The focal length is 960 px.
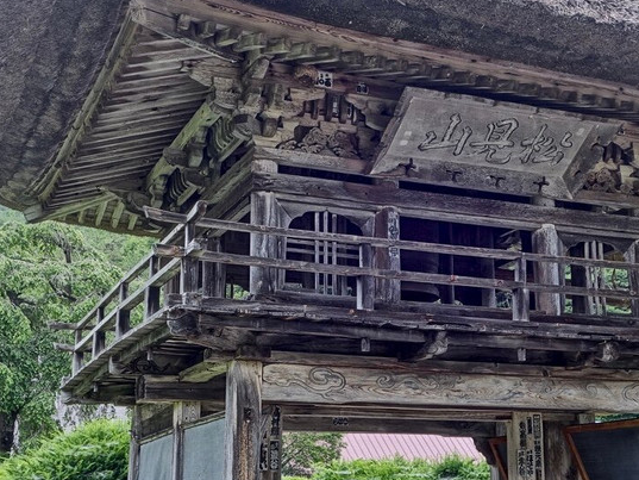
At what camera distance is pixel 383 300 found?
9.03 meters

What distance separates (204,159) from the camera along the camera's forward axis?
10.4m

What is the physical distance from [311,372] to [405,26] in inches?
124

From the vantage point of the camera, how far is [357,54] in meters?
8.69

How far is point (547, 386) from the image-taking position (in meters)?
9.37

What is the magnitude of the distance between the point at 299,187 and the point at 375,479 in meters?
8.50

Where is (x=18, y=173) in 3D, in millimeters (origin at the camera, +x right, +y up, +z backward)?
(-3259, 714, -10837)

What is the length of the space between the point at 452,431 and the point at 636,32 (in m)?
5.55

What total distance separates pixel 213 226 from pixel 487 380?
10.5 ft

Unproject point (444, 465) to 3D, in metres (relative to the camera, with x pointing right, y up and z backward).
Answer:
(2.04, -3.67, -15.29)

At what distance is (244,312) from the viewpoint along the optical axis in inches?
304

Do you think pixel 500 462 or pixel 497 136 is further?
pixel 500 462

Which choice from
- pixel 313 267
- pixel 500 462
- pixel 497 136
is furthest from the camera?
pixel 500 462

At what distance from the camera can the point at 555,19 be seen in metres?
8.44

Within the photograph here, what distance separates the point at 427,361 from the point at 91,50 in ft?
13.3

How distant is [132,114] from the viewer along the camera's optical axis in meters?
9.86

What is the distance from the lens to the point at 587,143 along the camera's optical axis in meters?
10.0

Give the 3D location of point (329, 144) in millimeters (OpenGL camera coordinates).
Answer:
(105, 935, -9525)

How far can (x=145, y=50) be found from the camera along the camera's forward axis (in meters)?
8.56

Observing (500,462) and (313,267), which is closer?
(313,267)

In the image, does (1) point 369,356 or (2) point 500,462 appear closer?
(1) point 369,356

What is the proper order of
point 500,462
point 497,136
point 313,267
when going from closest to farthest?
point 313,267, point 497,136, point 500,462

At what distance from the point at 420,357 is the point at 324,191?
194 centimetres
